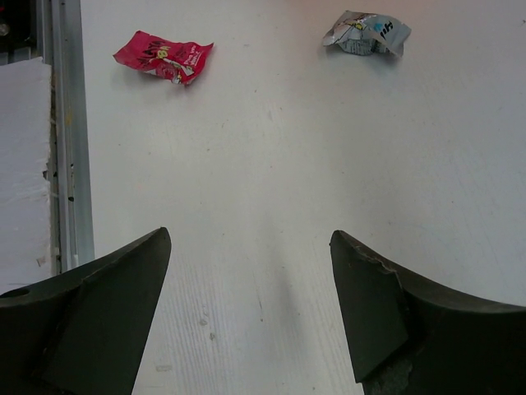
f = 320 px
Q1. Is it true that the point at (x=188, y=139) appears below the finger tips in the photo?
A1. No.

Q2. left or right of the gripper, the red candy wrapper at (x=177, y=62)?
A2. Left.

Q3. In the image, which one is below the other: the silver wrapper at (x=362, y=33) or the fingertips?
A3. The fingertips.

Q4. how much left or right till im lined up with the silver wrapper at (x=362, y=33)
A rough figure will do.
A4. Right: 5 in.

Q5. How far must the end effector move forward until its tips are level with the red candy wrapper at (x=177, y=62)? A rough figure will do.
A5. 11 in.

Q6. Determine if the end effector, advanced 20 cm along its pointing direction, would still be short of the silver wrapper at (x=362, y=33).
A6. Yes.

